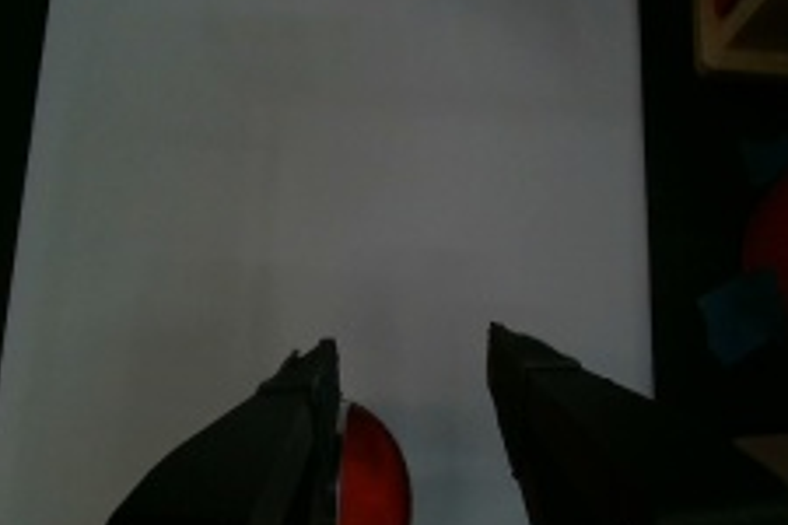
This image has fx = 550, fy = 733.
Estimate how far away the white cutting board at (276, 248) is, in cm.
24.1
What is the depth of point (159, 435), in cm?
22.6
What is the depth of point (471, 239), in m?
0.241
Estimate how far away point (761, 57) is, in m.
0.253
